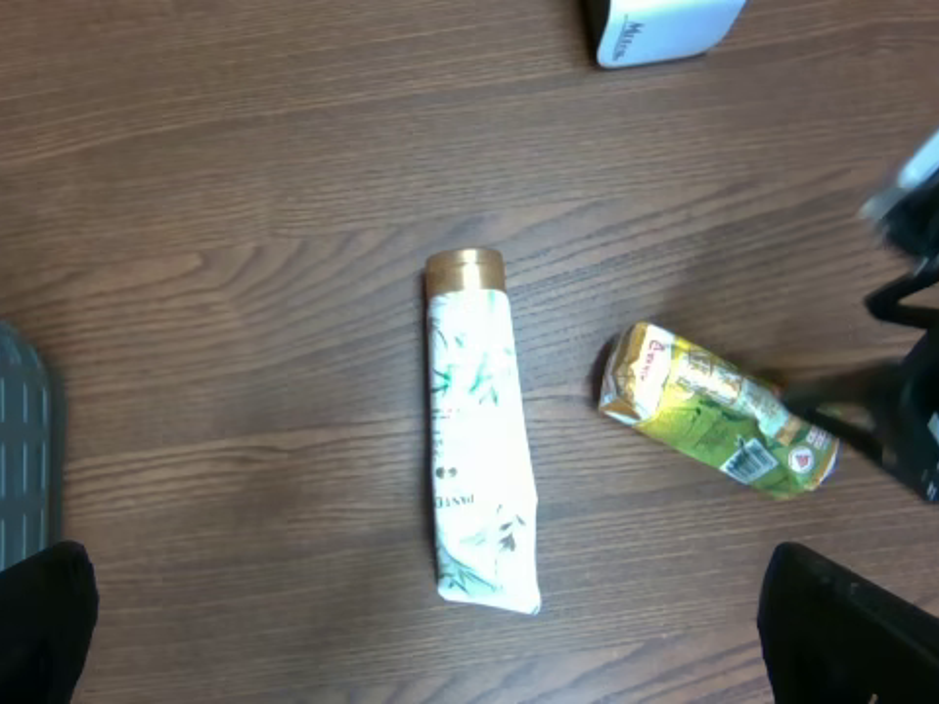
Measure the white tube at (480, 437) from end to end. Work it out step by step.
Real size ≈ 20.2 cm
Endpoints: (469, 249), (491, 604)
Size in the image = √((491 - 469)² + (604 - 249)²) = 356 px
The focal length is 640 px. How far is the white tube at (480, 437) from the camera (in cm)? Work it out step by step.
Depth = focal length × real size / size in the image = 640 × 20.2 / 356 = 36.3 cm
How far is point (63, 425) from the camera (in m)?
0.394
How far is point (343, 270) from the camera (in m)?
0.411
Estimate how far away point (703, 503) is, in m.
0.398
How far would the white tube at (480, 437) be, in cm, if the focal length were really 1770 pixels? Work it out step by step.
Depth = focal length × real size / size in the image = 1770 × 20.2 / 356 = 100.4 cm
